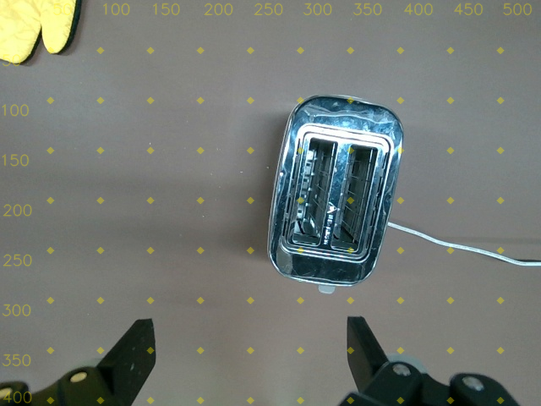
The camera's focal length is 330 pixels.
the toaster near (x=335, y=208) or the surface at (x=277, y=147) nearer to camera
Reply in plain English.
Going with the toaster near (x=335, y=208).
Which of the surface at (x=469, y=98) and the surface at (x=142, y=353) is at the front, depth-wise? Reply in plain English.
The surface at (x=142, y=353) is nearer the lens.
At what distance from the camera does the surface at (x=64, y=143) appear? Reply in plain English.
58.6 cm.
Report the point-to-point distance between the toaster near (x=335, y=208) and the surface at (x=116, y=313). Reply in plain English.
Just about 48.9 cm.
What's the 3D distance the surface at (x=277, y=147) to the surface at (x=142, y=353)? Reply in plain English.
My estimate is 48.8 cm.
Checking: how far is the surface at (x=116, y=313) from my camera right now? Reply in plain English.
64.1 cm, roughly.
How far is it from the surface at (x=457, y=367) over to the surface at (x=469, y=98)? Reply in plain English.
I'd say 52.3 cm.
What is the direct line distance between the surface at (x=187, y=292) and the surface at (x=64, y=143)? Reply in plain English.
Around 35.5 cm, point to point.
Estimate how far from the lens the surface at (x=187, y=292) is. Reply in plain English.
It's roughly 63.5 cm from the lens.
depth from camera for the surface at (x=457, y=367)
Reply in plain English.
65.8 cm.
